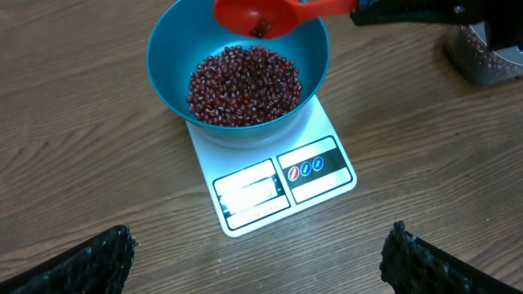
Q: Robot, how far up or down in your own frame do you need to shift to line up with the blue bowl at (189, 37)? Give it in centimeters.
A: 5.3 centimetres up
